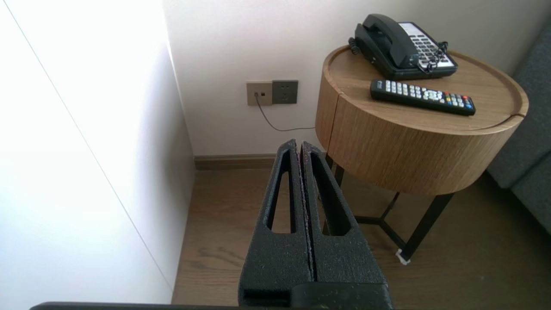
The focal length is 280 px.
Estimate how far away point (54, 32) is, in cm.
33.3
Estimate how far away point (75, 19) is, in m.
0.373
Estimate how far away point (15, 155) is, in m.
0.275
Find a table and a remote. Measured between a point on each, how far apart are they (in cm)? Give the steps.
Table: pixel (413, 147), depth ≈ 46.9 cm
Remote: pixel (423, 97), depth ≈ 49.3 cm
Gap in the image plane ≈ 9.4 cm
Depth gap = 49.3 − 46.9 = 2.4 cm
Straight-line distance = √(gap in the image plane² + depth gap²) = √(9.4² + 2.4²) = 9.7 cm
